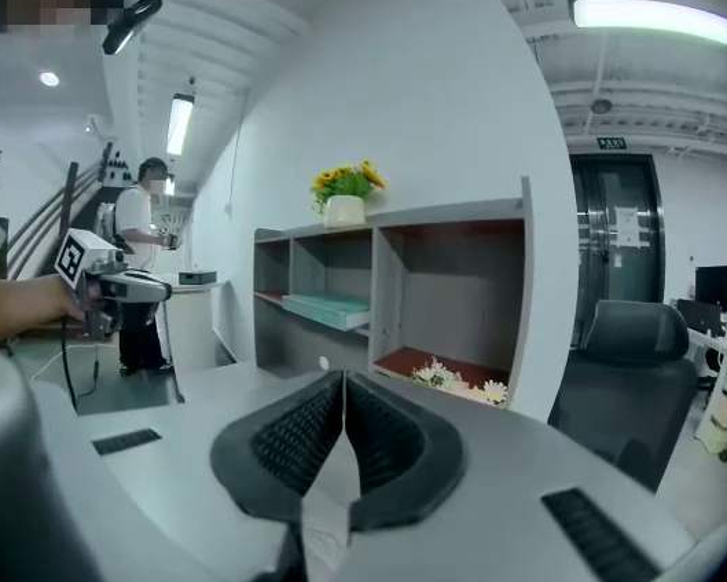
[INFO] depth order pixel (322, 366) vs pixel (428, 369) - farther: Pixel (322, 366)
[INFO] viewer distance to pixel (417, 376): 36.4cm
[INFO] distance camera to pixel (491, 383): 32.8cm
[INFO] pixel (428, 369) to pixel (322, 366) dist: 43.5cm
